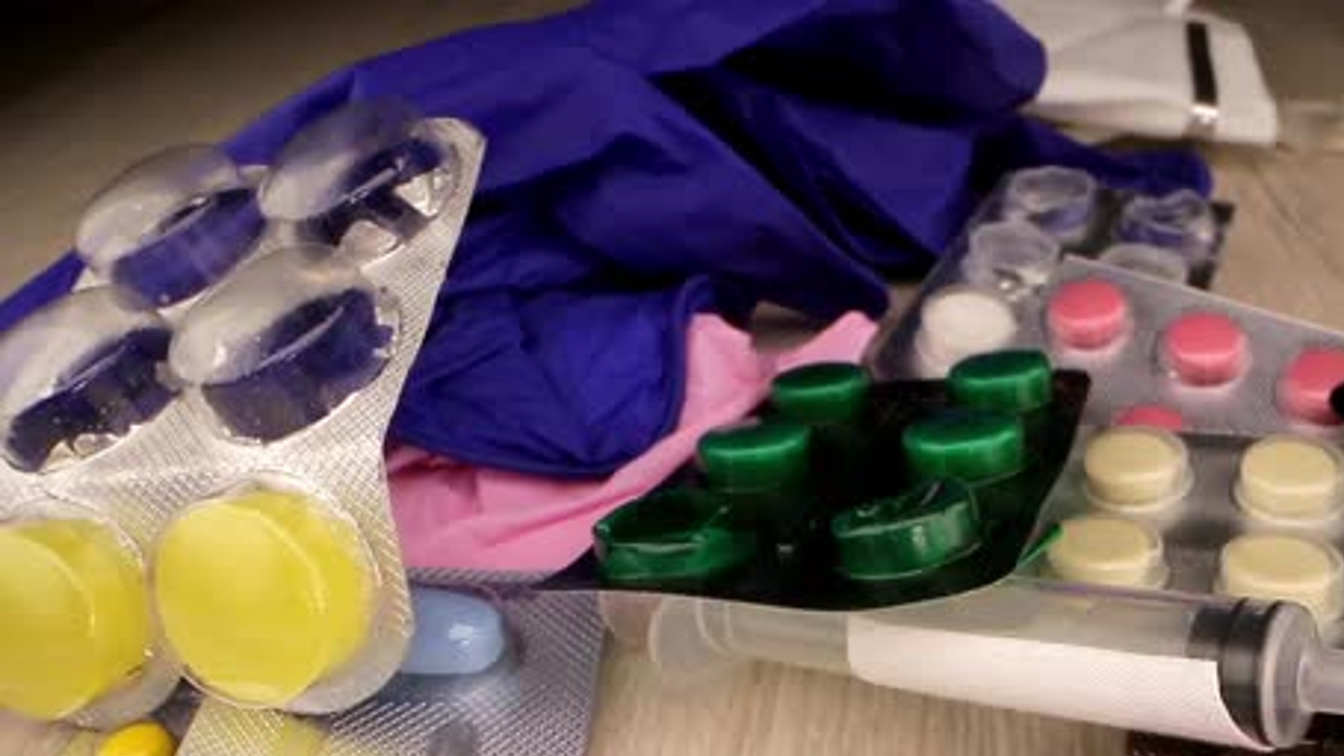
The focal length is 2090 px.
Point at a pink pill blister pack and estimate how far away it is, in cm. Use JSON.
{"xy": [1144, 346], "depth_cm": 23.3}
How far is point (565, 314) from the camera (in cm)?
23.6
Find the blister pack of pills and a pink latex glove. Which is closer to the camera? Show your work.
Blister pack of pills: at (1315, 550), depth ≈ 19.6 cm
Pink latex glove: at (559, 503), depth ≈ 22.4 cm
Depths: 19.6 < 22.4
Answer: blister pack of pills
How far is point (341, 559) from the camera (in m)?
0.19
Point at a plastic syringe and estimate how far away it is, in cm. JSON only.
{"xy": [1079, 657], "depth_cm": 18.5}
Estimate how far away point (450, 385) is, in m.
0.23
